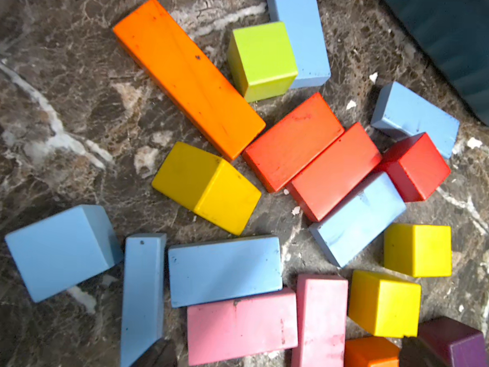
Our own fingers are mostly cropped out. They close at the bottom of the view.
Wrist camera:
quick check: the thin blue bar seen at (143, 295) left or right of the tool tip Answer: left
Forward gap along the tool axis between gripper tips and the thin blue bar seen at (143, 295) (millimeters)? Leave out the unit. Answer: 32
